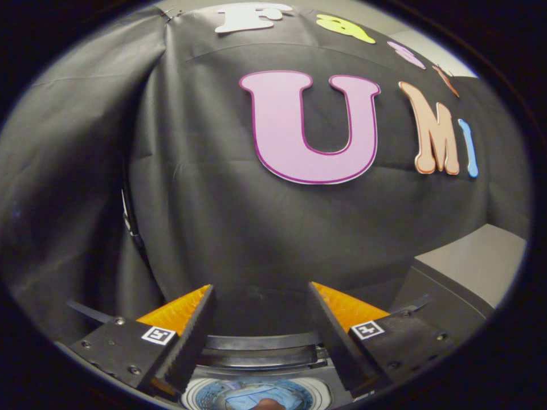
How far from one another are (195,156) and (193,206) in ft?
0.402

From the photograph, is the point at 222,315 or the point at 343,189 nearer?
the point at 343,189

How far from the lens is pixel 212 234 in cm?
38.8

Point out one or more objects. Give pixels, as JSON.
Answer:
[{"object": "washing machine", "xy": [258, 344]}, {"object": "clothes", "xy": [258, 396]}]

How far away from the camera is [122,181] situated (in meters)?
0.295

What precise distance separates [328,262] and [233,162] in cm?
34.2

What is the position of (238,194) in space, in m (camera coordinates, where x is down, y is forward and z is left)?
(-0.025, 0.377, 0.072)

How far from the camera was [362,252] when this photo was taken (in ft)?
1.366

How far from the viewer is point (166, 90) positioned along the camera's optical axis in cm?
31.2

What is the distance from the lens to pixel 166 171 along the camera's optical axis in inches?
12.73

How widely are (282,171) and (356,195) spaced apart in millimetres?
175

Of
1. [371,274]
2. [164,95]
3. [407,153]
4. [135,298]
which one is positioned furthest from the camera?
[371,274]

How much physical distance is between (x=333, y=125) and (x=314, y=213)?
0.220 m

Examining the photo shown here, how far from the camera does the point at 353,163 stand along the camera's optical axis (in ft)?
1.179

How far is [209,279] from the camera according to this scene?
1.322ft

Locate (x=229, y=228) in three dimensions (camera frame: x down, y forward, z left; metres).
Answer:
(0.058, 0.390, 0.095)

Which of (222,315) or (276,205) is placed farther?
(222,315)

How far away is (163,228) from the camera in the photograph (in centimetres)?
31.9
